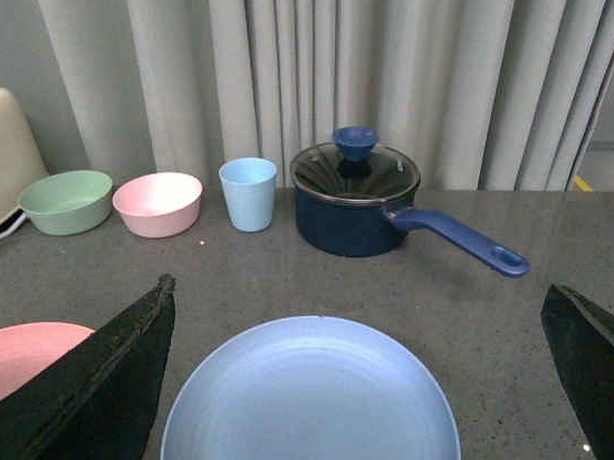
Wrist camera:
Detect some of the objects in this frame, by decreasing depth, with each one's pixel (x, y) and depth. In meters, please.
pink bowl: [165, 203]; 0.675 m
green bowl: [72, 202]; 0.671 m
light blue cup: [248, 184]; 0.576 m
dark blue saucepan: [355, 193]; 0.541 m
light blue plate: [308, 387]; 0.396 m

